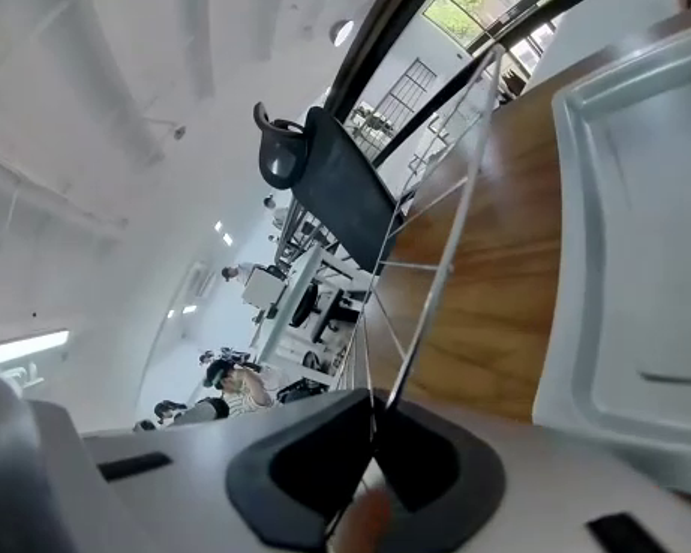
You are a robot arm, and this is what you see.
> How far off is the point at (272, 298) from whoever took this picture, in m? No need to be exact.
1.59 m.
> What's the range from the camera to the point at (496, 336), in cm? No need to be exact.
14 cm.
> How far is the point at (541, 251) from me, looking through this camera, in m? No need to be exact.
0.13 m.
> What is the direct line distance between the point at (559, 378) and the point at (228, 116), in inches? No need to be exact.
184 in.
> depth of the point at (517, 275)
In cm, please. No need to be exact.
14 cm.
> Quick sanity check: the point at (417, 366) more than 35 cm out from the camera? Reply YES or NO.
NO.
